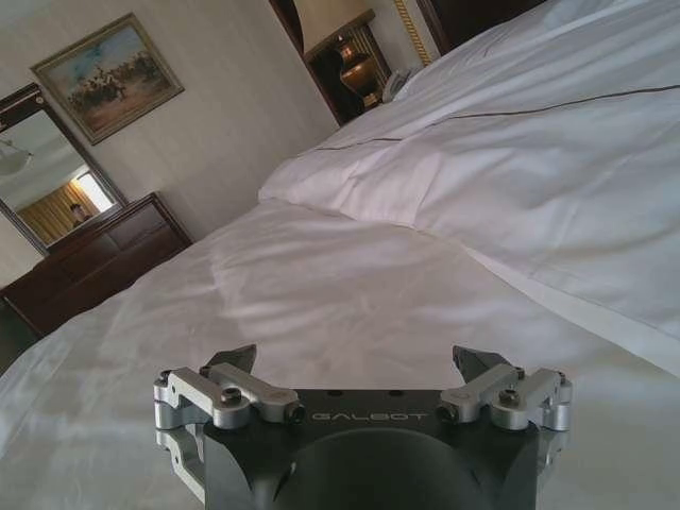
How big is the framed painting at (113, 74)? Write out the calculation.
Real span ~ 79.2 cm
Endpoints: (62, 106), (155, 49)
Span in pixels = sqrt((155 - 62)**2 + (106 - 49)**2) = 109 px
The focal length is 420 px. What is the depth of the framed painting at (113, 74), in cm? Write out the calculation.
Distance = focal length * real span / span in pixels = 420 * 79.2 / 109 = 305.2 cm
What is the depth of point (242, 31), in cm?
328.6
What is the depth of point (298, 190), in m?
1.100
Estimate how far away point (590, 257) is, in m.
0.246
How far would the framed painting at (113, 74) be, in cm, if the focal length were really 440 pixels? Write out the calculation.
Distance = focal length * real span / span in pixels = 440 * 79.2 / 109 = 319.7 cm
